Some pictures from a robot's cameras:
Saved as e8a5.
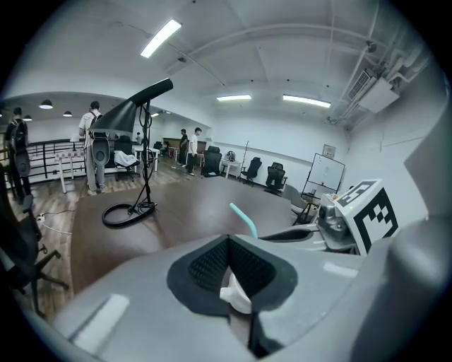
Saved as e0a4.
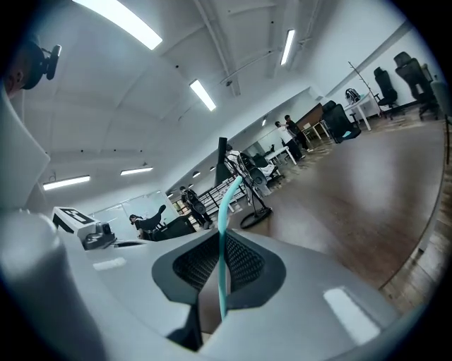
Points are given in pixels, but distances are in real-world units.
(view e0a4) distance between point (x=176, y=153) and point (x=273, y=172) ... 13 ft
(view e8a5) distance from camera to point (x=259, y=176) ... 13 ft
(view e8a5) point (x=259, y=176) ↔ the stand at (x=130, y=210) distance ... 14 ft
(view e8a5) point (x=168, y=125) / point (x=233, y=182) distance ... 19 ft
